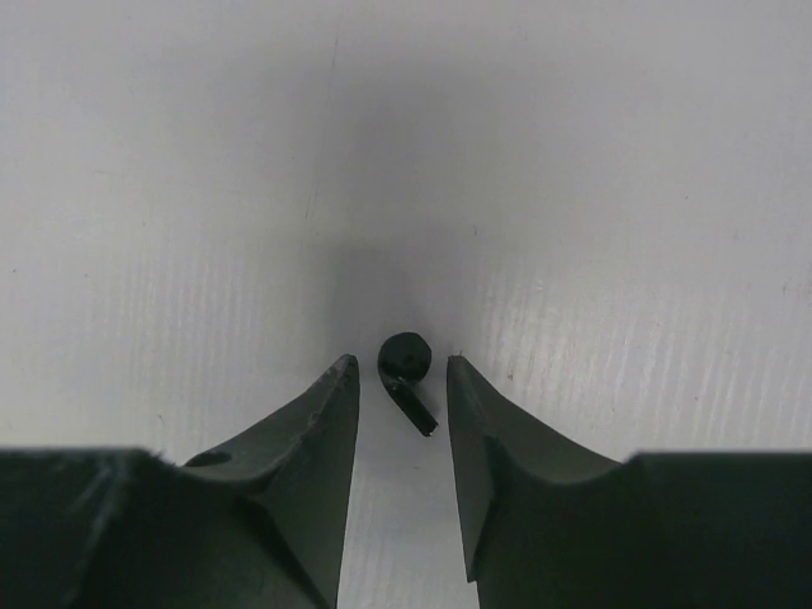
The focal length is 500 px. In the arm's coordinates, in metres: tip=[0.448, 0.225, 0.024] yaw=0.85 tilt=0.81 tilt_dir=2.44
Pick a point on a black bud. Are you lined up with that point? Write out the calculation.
Black bud: pixel (406, 360)
Spot straight below the gripper: (403, 366)
Offset right in the image ≈ 0.001 m
Offset up in the image ≈ 0.002 m
Image right, in the arm's axes = (cos(yaw), sin(yaw)) = (cos(0.85), sin(0.85)) = (0.660, 0.751)
Image up, in the arm's axes = (-sin(yaw), cos(yaw)) = (-0.751, 0.660)
Move = offset right × image right + offset up × image up = 0.001 × (0.660, 0.751) + 0.002 × (-0.751, 0.660) = (-0.001, 0.002) m
New position = tip + move = (0.448, 0.225) + (-0.001, 0.002) = (0.447, 0.227) m
Length of the move = √((-0.001)² + 0.002²) = 0.002 m
Lined up (within 0.02 m)? 0.002 < 0.02, so yes
